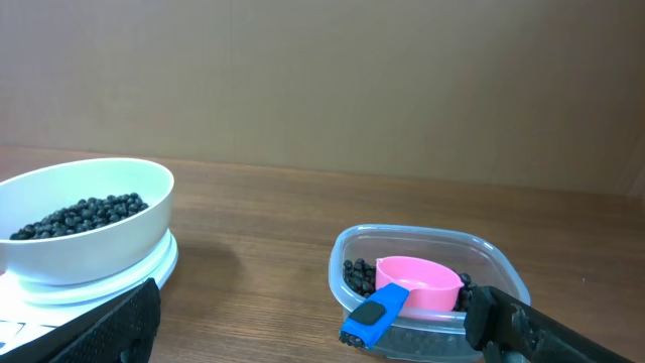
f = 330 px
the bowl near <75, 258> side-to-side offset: left: 0.198 metres
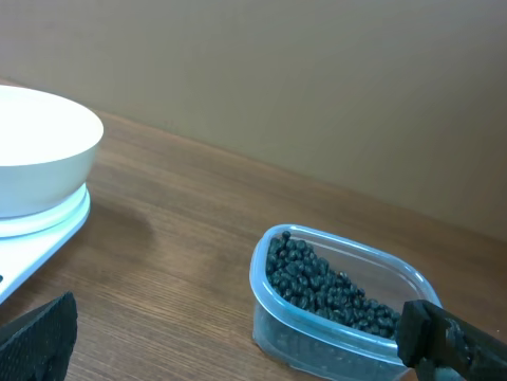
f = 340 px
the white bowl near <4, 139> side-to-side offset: left: 0.253 metres
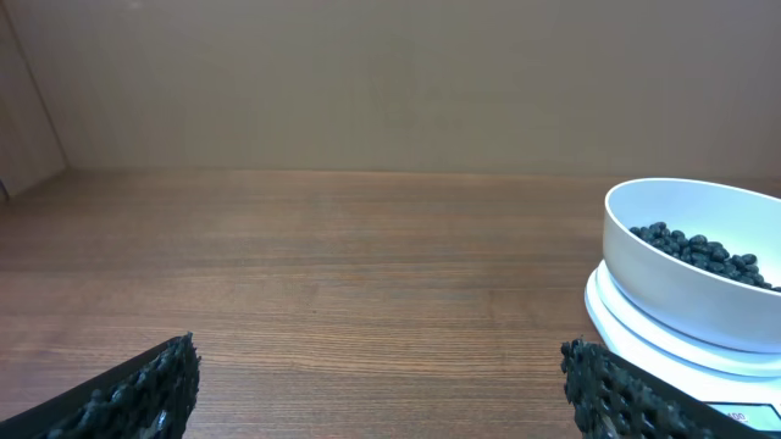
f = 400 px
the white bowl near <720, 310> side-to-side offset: right: 0.201 metres
